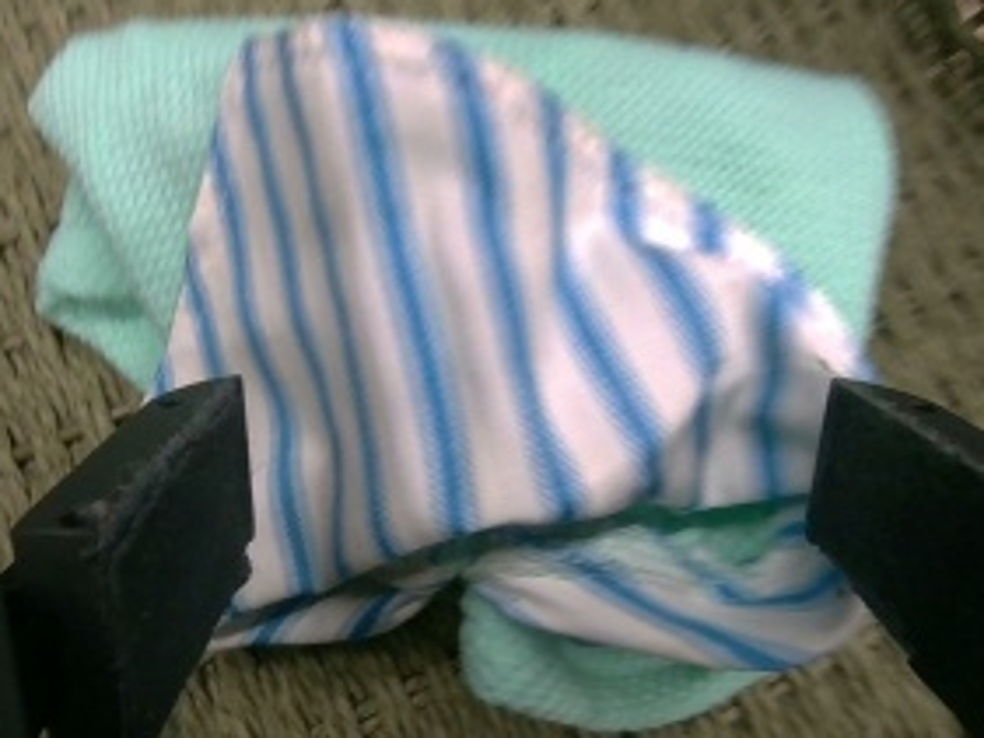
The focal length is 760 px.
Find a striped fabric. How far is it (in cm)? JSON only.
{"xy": [534, 355], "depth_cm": 11.0}
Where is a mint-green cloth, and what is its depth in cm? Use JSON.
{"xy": [761, 134], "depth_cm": 13.3}
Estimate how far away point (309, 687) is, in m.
0.15
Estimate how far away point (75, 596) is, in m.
0.06
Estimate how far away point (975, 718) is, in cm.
7.0
